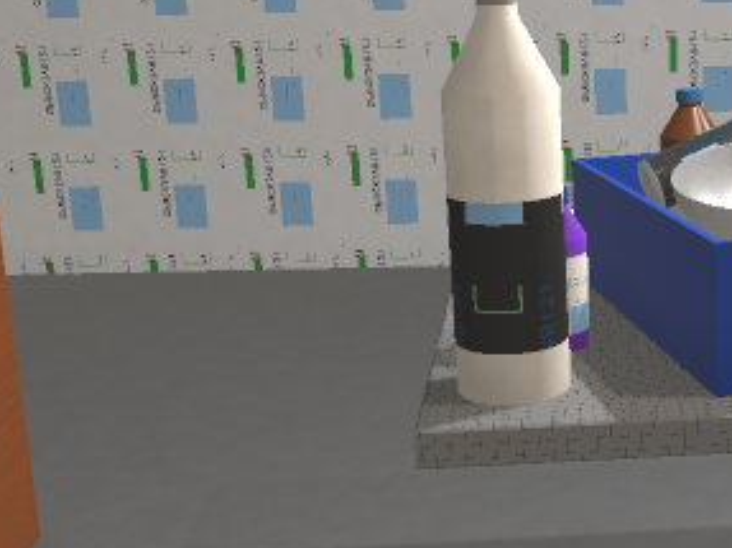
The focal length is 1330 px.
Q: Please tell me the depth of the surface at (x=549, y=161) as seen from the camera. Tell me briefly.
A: About 96.6 cm from the camera.
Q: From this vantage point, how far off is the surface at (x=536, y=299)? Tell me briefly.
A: Estimated at 98.2 cm.
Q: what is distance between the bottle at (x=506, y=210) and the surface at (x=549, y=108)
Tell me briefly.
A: Approximately 8.1 cm.
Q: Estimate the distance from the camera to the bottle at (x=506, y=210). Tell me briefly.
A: I'd say 96.2 cm.
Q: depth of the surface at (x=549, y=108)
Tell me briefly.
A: Somewhere near 95.8 cm.
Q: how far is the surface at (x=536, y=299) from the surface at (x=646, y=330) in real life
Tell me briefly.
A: About 19.2 cm apart.
